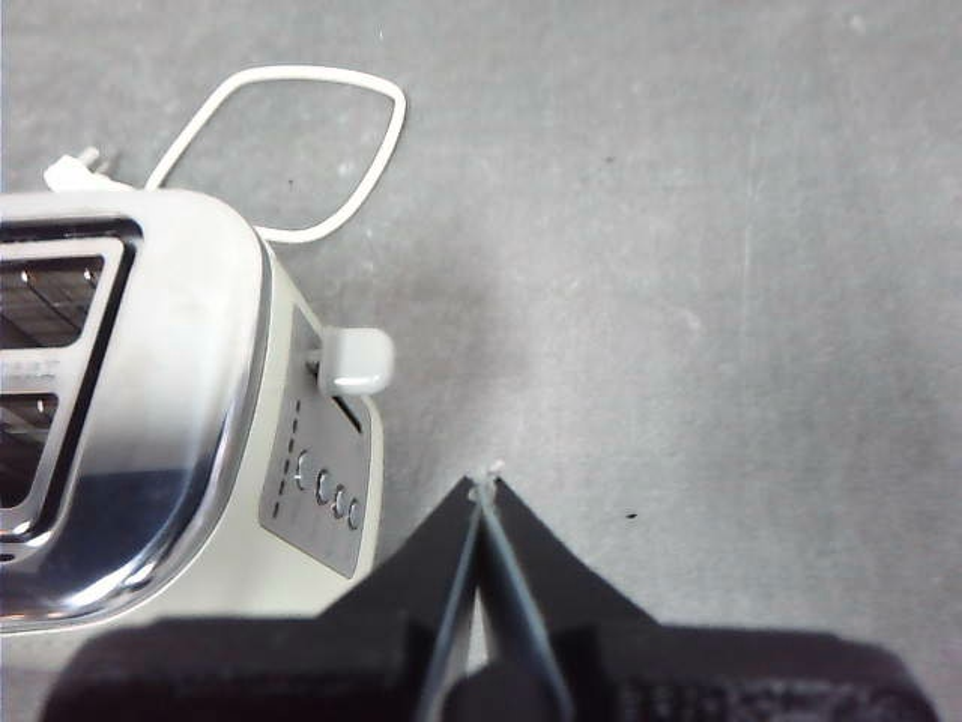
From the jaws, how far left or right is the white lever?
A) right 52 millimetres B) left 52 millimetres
B)
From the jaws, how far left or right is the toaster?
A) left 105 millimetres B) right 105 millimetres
A)
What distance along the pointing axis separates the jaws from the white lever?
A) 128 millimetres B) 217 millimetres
A)
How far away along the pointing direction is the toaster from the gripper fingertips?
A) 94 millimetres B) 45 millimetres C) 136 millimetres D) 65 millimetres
D)
